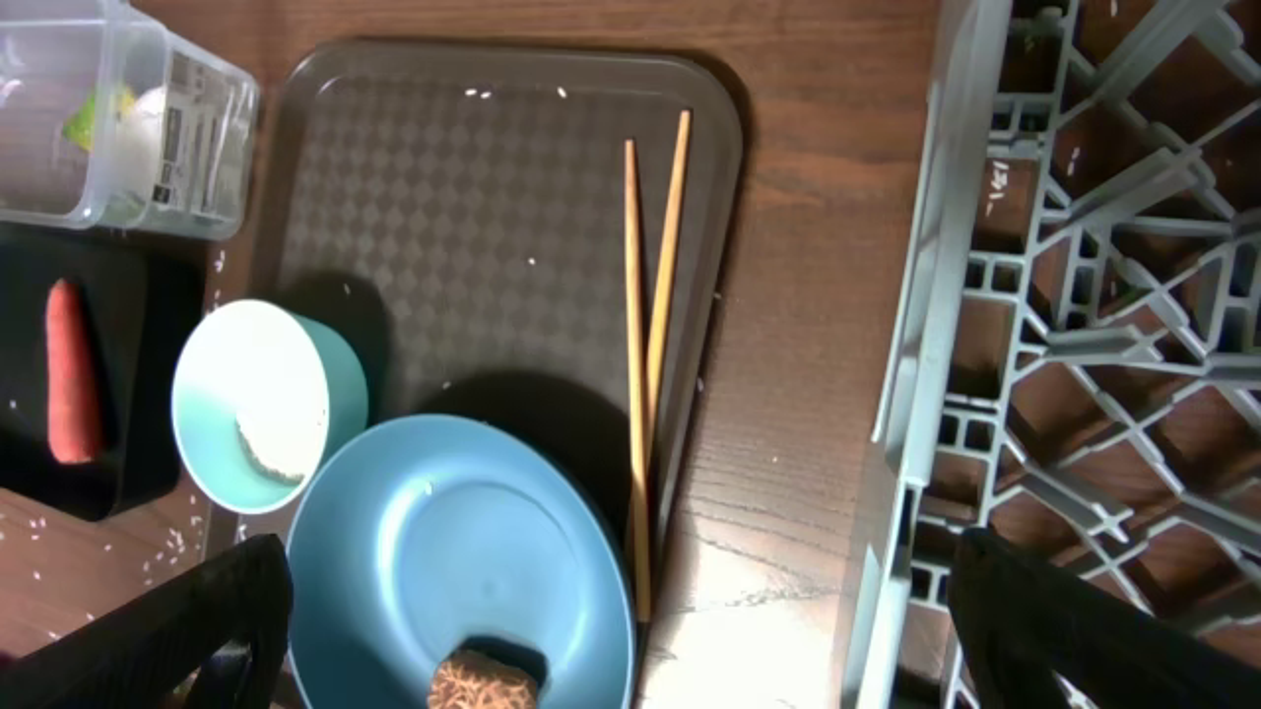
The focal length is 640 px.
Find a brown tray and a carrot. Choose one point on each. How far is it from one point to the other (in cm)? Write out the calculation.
Brown tray: at (440, 225), depth ~ 37.2 cm
Carrot: at (75, 440), depth ~ 45.3 cm
Offset in the image plane ~ 31.6 cm
Depth offset = 45.3 - 37.2 = 8.1 cm
Total distance = sqrt(offset in the image plane**2 + depth offset**2) = sqrt(31.6**2 + 8.1**2) = 32.6 cm
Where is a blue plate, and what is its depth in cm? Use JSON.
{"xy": [454, 554], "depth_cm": 36.3}
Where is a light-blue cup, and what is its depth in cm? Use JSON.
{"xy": [265, 353], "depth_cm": 38.7}
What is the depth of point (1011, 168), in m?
0.272
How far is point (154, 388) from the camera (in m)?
0.416
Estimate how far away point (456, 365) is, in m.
0.366
